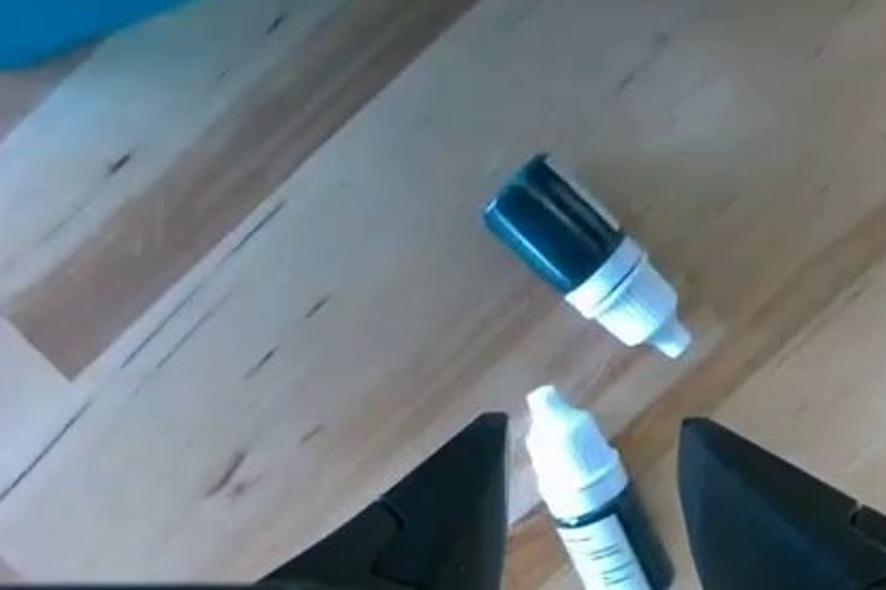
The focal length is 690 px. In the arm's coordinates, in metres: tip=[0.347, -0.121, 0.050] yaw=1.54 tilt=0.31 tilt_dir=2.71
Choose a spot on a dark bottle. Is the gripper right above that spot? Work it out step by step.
Dark bottle: pixel (578, 263)
Where the gripper would land: (573, 415)
Error right in the image ≈ -0.001 m
Error up in the image ≈ 0.031 m
Image right, in the arm's axes = (cos(yaw), sin(yaw)) = (cos(1.54), sin(1.54)) = (0.031, 1.000)
Image up, in the arm's axes = (-sin(yaw), cos(yaw)) = (-1.000, 0.031)
Move = error right * image right + error up * image up = -0.001 * (0.031, 1.000) + 0.031 * (-1.000, 0.031) = (-0.031, 0.000) m
Target = tip + move = (0.347, -0.121) + (-0.031, 0.000) = (0.316, -0.121) m
Distance to move = sqrt((-0.031)^2 + 0.000^2) = 0.031 m
Lined up (within 0.02 m)? 0.031 >= 0.02, so no
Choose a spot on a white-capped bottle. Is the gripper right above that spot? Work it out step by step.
White-capped bottle: pixel (584, 516)
Where the gripper would land: (573, 415)
Error right in the image ≈ 0.002 m
Error up in the image ≈ -0.021 m
Image right, in the arm's axes = (cos(yaw), sin(yaw)) = (cos(1.54), sin(1.54)) = (0.031, 1.000)
Image up, in the arm's axes = (-sin(yaw), cos(yaw)) = (-1.000, 0.031)
Move = error right * image right + error up * image up = 0.002 * (0.031, 1.000) + (-0.021) * (-1.000, 0.031) = (0.021, 0.001) m
Target = tip + move = (0.347, -0.121) + (0.021, 0.001) = (0.368, -0.120) m
Distance to move = sqrt(0.021^2 + 0.001^2) = 0.021 m
Lined up (within 0.02 m)? 0.021 >= 0.02, so no
